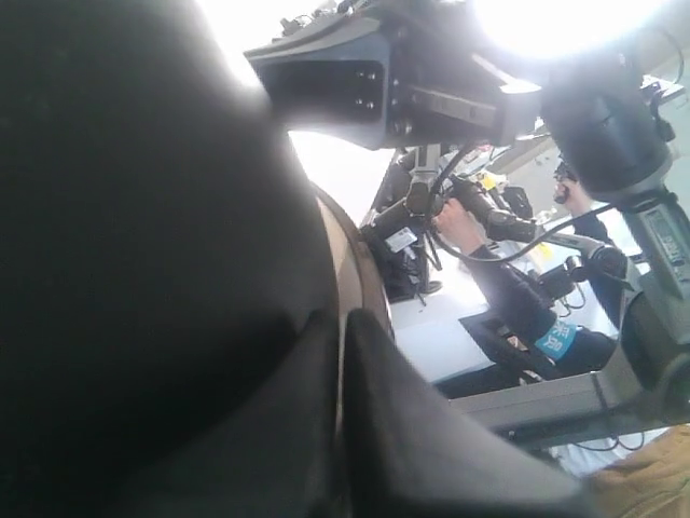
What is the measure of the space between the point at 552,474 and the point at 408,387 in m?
0.028

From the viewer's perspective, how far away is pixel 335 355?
0.337 ft

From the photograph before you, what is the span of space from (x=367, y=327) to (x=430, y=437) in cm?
4.0

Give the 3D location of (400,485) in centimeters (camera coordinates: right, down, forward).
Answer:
(0.6, 2.5, 5.5)

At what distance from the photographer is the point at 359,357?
95mm

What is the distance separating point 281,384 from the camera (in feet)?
0.273

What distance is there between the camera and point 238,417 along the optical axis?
0.073 m

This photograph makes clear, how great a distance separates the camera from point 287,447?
6.4 cm

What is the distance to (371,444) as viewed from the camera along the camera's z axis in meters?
0.071

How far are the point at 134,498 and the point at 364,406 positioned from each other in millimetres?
38

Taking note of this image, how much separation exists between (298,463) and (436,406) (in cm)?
2.6

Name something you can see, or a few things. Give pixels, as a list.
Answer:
- dark shell (141, 271)

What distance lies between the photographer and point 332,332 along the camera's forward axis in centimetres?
10.5

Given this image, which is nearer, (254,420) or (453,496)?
(453,496)

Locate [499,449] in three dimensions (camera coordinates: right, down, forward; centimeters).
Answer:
(1.9, 2.6, 6.5)

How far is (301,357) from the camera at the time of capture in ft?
0.304
